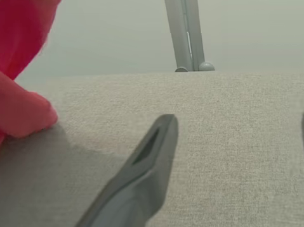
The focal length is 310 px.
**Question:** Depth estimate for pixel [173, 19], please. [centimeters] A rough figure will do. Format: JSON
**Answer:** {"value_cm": 67}

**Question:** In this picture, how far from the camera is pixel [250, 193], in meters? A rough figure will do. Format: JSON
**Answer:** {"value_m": 0.24}

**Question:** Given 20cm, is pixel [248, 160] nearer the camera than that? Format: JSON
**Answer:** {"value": false}

